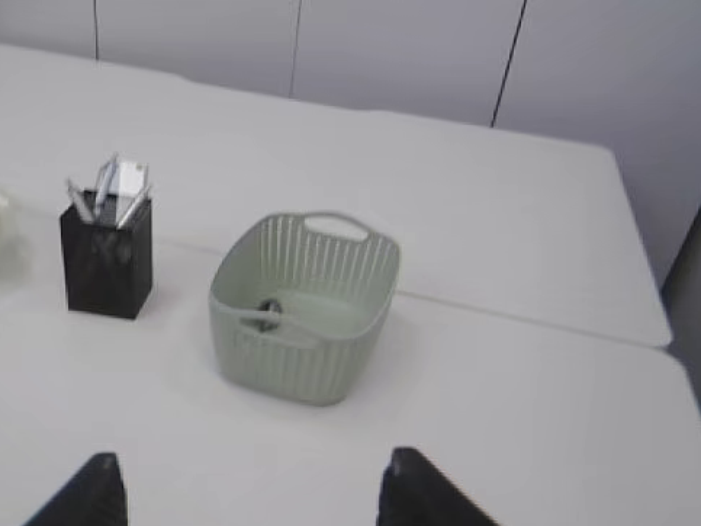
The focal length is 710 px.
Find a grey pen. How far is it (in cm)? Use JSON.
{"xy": [106, 175], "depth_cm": 71.9}
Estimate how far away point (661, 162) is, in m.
1.27
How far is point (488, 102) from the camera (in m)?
1.31
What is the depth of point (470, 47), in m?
1.27
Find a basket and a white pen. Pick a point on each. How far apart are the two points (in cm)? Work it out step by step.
Basket: pixel (301, 297), depth: about 78.0 cm
White pen: pixel (145, 192), depth: about 72.2 cm
Gap in the image plane: about 19.2 cm
Depth gap = 78.0 - 72.2 = 5.8 cm
Total distance = sqrt(gap in the image plane^2 + depth gap^2) = sqrt(19.2^2 + 5.8^2) = 20.1 cm
